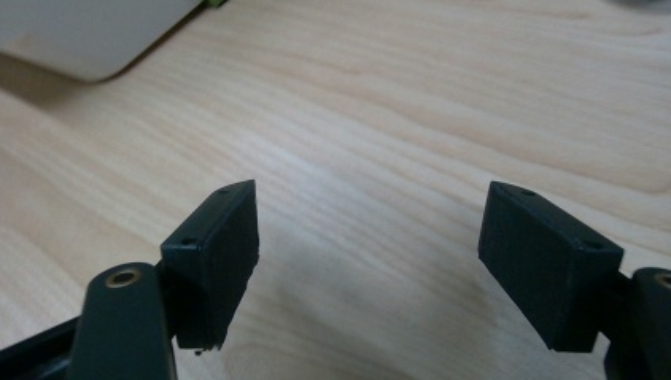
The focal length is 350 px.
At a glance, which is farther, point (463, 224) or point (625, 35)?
point (625, 35)

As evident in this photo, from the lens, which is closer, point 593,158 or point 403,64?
point 593,158

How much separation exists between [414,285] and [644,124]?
11.9 cm

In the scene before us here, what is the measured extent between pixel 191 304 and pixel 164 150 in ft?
0.341

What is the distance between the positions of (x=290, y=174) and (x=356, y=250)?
0.042 metres

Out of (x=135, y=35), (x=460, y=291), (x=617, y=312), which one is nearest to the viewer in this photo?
(x=617, y=312)

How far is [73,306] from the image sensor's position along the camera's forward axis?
115mm

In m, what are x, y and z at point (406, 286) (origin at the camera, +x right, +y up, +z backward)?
(0.023, -0.031, -0.111)

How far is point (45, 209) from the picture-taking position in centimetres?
13.9

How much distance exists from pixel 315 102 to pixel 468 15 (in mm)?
105

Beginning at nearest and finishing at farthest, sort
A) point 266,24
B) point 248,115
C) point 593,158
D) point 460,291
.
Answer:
point 460,291
point 593,158
point 248,115
point 266,24

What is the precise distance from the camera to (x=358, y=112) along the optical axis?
15.5 cm

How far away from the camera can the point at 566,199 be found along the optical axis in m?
0.123

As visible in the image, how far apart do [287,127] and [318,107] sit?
18mm

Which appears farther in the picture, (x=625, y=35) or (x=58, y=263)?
(x=625, y=35)

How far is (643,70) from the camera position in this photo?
157 millimetres

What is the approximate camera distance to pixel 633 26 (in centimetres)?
17.5

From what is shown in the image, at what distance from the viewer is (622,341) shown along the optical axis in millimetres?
61

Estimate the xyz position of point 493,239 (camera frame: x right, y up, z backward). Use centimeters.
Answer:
(4.1, -1.3, -9.0)

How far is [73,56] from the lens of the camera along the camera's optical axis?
159mm

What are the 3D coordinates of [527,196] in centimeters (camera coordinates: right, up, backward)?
(4.7, -0.2, -8.4)

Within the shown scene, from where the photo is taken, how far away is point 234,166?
0.469 ft

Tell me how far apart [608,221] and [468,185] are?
0.047m
